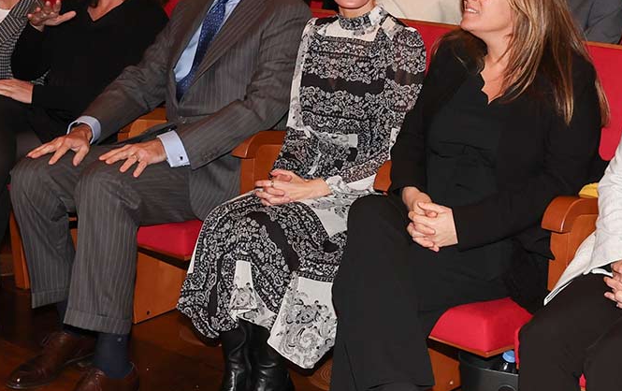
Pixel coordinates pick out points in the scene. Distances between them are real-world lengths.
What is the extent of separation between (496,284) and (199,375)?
3.28 ft

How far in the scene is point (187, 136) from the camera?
3.08 m

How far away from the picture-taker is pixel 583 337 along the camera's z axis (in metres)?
2.30

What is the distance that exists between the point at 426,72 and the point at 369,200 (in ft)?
1.46

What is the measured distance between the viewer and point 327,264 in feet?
8.96

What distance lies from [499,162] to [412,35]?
46cm

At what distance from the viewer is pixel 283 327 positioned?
106 inches

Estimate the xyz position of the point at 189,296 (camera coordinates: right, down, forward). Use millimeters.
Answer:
(-298, 246, 2820)

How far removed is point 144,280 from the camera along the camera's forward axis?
3.56 meters

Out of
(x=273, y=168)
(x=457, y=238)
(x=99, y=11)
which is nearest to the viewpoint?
(x=457, y=238)

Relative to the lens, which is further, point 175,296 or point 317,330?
point 175,296

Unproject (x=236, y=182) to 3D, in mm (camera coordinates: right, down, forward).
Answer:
(-205, -35, 3146)

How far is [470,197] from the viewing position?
2.67m

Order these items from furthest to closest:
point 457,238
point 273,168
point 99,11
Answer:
point 99,11
point 273,168
point 457,238

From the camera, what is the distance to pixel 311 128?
298 centimetres

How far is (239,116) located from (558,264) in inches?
39.3

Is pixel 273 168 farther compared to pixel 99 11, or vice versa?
pixel 99 11

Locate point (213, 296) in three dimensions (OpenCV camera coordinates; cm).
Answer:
(-23, 24, 277)

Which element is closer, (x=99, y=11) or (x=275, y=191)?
(x=275, y=191)

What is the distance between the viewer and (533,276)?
257 cm

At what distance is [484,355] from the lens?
2463 mm

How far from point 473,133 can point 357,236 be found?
383 mm

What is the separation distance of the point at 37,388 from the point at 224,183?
0.75m
